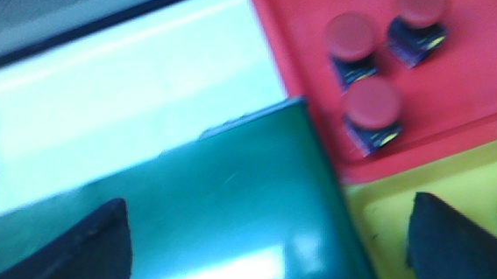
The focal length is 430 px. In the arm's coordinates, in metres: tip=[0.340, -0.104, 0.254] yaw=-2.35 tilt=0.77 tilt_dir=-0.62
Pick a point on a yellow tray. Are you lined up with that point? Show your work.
Yellow tray: at (472, 178)
Going straight down, the gripper lands at: (323, 266)
Gap right in the picture ≈ 0.114 m
Gap up in the picture ≈ 0.064 m
Picture right, in the arm's axes = (cos(yaw), sin(yaw)) = (cos(-2.35), sin(-2.35)) = (-0.703, -0.711)
Picture up, in the arm's axes = (-sin(yaw), cos(yaw)) = (0.711, -0.703)
Move = gap right × picture right + gap up × picture up = 0.114 × (-0.703, -0.711) + 0.064 × (0.711, -0.703) = (-0.035, -0.126) m
Target = tip + move = (0.340, -0.104) + (-0.035, -0.126) = (0.305, -0.230) m
Length of the move = √((-0.035)² + (-0.126)²) = 0.131 m
Lined up (within 0.02 m)? 0.131 ≥ 0.02, so no
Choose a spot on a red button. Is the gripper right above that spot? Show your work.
Red button: at (372, 101)
Going straight down, the gripper lands at: (323, 266)
Gap right in the picture ≈ 0.041 m
Gap up in the picture ≈ 0.101 m
Picture right, in the arm's axes = (cos(yaw), sin(yaw)) = (cos(-2.35), sin(-2.35)) = (-0.703, -0.711)
Picture up, in the arm's axes = (-sin(yaw), cos(yaw)) = (0.711, -0.703)
Move = gap right × picture right + gap up × picture up = 0.041 × (-0.703, -0.711) + 0.101 × (0.711, -0.703) = (0.043, -0.100) m
Target = tip + move = (0.340, -0.104) + (0.043, -0.100) = (0.383, -0.204) m
Length of the move = √(0.043² + (-0.100)²) = 0.109 m
Lined up (within 0.02 m)? 0.109 ≥ 0.02, so no
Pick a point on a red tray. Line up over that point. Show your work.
Red tray: at (482, 90)
Going straight down, the gripper lands at: (323, 266)
Gap right in the picture ≈ 0.133 m
Gap up in the picture ≈ 0.134 m
Picture right, in the arm's axes = (cos(yaw), sin(yaw)) = (cos(-2.35), sin(-2.35)) = (-0.703, -0.711)
Picture up, in the arm's axes = (-sin(yaw), cos(yaw)) = (0.711, -0.703)
Move = gap right × picture right + gap up × picture up = 0.133 × (-0.703, -0.711) + 0.134 × (0.711, -0.703) = (0.002, -0.189) m
Target = tip + move = (0.340, -0.104) + (0.002, -0.189) = (0.342, -0.293) m
Length of the move = √(0.002² + (-0.189)²) = 0.189 m
Lined up to begin with (within 0.02 m)? 0.189 ≥ 0.02, so no
